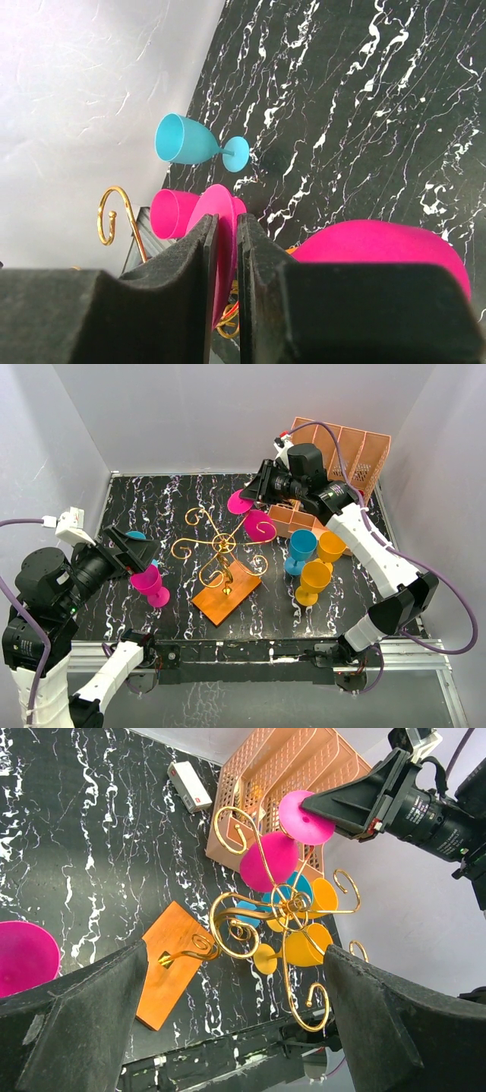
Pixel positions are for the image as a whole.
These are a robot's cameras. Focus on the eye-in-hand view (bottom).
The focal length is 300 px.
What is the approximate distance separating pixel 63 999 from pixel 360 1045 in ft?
0.315

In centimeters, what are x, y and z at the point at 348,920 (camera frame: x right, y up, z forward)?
(35.6, -2.8, 95.6)

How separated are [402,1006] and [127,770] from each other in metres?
0.717

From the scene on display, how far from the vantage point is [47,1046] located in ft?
0.238

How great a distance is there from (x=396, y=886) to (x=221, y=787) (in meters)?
0.558

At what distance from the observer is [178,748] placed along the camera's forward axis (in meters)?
0.762

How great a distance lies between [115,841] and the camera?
0.572 m

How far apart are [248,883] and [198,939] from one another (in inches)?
7.74

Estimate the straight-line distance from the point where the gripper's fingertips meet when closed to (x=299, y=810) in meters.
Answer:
0.270

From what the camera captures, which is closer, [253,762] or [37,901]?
[37,901]

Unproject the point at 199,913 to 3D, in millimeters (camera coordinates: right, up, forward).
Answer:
(-80, -4, 638)

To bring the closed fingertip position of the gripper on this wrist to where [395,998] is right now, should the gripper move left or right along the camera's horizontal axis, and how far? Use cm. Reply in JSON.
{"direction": "right", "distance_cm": 4.5}

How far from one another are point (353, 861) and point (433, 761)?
61.8 cm

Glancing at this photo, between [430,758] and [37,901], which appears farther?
[37,901]

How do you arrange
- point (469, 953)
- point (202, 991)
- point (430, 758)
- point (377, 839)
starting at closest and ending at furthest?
point (430, 758) → point (202, 991) → point (469, 953) → point (377, 839)

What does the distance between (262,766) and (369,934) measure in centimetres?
57.6

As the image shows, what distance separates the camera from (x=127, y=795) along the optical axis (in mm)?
622

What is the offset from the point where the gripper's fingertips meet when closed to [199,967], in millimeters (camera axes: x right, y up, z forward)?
(-73, -92, 448)

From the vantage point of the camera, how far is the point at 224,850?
2.227 feet

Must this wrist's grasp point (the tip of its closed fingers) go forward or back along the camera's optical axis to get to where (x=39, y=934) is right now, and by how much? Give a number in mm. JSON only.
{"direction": "forward", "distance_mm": 167}

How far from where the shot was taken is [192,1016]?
554mm

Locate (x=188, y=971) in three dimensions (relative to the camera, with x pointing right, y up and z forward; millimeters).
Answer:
(-91, -111, 555)

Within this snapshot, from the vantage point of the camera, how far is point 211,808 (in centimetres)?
76.5

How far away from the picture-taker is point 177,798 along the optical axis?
27.76 inches

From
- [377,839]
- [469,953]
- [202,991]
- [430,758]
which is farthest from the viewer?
[377,839]

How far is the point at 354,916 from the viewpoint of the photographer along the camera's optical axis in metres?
0.937
